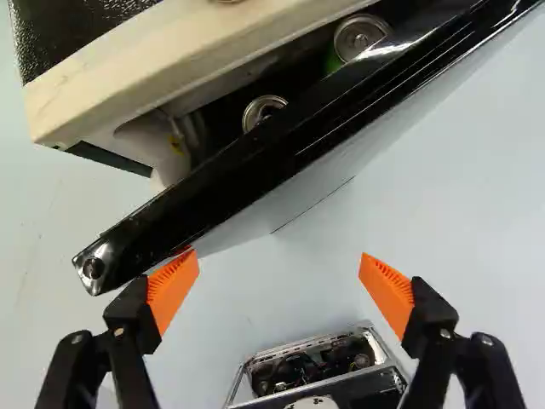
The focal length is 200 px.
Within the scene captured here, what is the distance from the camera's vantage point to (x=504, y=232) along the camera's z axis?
84.4 cm

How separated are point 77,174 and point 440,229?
1.74m

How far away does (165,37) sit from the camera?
0.470 feet

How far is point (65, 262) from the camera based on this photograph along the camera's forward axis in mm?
974

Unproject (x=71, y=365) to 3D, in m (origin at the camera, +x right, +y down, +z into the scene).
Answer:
(-0.094, 0.068, 0.087)

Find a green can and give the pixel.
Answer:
(359, 37)

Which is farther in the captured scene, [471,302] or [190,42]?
[471,302]

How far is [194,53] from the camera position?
5.59 inches

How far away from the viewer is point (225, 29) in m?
0.14

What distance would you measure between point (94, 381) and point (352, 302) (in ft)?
2.96

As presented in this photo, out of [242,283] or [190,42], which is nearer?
[190,42]

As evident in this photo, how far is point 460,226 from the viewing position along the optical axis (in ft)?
2.83

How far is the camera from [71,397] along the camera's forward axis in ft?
0.25

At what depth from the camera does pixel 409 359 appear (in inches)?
31.42

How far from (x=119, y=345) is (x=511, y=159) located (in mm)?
1356

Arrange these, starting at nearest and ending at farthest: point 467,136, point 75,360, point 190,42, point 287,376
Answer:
point 75,360
point 190,42
point 287,376
point 467,136

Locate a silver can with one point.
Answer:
(263,112)

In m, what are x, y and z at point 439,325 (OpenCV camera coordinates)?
(0.090, 0.063, 0.113)

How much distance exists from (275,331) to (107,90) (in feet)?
3.09
